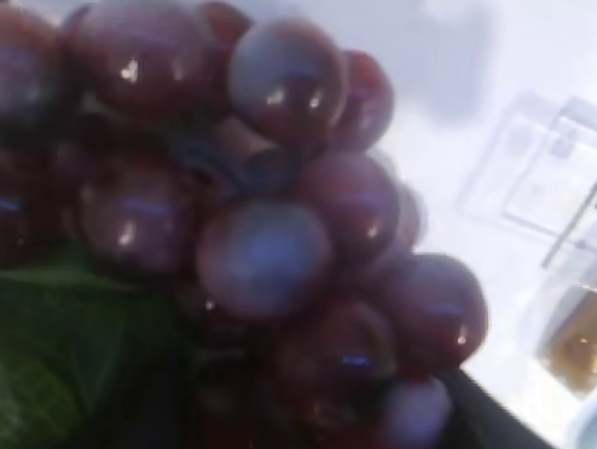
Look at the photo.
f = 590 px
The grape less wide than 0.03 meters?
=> yes
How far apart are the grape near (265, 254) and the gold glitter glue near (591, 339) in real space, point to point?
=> Roughly 0.106 meters.
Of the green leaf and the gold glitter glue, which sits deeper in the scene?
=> The gold glitter glue lies farther out.
